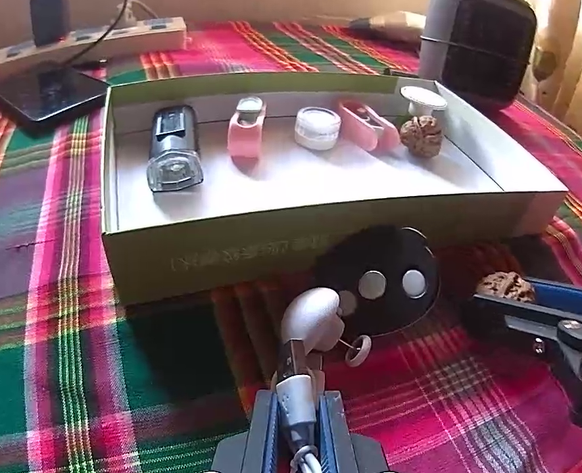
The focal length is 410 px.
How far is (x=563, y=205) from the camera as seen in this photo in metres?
0.26

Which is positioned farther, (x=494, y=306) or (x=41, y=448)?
(x=494, y=306)

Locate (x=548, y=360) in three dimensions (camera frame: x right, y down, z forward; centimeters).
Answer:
(8.6, 3.8, 11.1)

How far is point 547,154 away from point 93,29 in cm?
49.9

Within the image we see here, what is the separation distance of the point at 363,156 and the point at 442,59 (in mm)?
176

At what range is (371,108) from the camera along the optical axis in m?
0.29

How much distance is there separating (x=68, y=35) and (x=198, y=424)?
0.45 metres

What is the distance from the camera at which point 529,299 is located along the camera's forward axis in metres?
0.15

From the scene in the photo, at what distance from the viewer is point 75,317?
0.453 feet

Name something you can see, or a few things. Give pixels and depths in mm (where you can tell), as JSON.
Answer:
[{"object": "round black gadget", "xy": [385, 282], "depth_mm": 143}, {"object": "white cable", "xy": [296, 406]}]

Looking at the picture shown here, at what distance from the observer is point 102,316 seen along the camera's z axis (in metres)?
0.14

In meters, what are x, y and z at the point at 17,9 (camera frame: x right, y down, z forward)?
(-0.370, -0.333, 0.401)

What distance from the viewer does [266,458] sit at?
0.08m

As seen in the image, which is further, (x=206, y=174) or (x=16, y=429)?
(x=206, y=174)

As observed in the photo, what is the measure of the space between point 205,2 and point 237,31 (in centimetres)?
10.0

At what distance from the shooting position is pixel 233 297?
0.15 meters

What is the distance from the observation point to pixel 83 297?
0.14 meters

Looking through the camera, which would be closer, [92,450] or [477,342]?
[92,450]
